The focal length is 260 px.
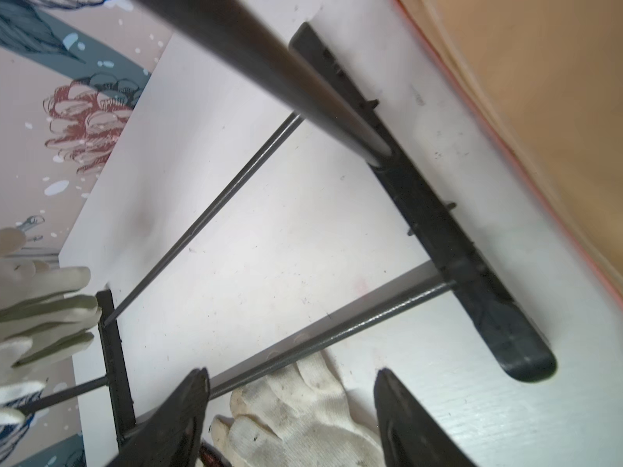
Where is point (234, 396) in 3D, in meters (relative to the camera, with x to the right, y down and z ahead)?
(-0.092, 0.179, 0.304)

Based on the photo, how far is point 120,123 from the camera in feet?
1.730

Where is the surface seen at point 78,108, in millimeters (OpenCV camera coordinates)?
(-457, -228, 472)

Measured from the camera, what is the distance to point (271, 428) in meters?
0.270

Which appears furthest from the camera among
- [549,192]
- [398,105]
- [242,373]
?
[242,373]

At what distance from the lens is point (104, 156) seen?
567 mm

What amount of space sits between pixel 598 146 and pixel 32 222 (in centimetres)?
99.4

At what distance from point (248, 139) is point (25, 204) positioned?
26.37 inches

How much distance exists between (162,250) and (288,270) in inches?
9.94

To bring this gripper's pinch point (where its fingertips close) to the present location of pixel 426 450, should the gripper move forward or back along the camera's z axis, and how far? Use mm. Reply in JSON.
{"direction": "back", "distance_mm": 29}

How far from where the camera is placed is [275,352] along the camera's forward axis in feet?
0.932

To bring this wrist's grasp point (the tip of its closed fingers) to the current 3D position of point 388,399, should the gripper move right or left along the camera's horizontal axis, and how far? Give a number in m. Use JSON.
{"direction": "right", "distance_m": 0.033}

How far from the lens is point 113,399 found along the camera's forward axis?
430 mm

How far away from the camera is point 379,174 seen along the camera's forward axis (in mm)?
210

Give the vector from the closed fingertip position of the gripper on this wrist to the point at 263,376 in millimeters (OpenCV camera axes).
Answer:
(-45, 93, 183)

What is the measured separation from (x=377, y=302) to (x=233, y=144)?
0.802 feet

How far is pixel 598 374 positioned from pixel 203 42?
24.9cm

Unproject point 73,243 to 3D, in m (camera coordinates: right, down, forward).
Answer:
(-0.618, 0.025, 0.626)

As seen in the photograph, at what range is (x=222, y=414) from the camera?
324mm

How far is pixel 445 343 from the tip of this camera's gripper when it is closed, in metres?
0.154

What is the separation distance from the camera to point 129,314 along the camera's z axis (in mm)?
457

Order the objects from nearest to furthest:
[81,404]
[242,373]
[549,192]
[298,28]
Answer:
[549,192] < [298,28] < [242,373] < [81,404]

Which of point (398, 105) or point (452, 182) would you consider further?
point (398, 105)

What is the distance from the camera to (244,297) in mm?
310

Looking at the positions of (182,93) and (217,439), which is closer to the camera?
(217,439)
